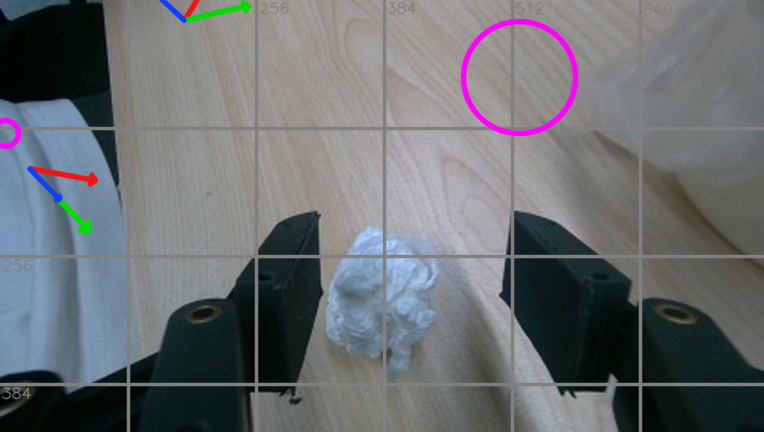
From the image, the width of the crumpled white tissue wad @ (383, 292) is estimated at 34 millimeters.
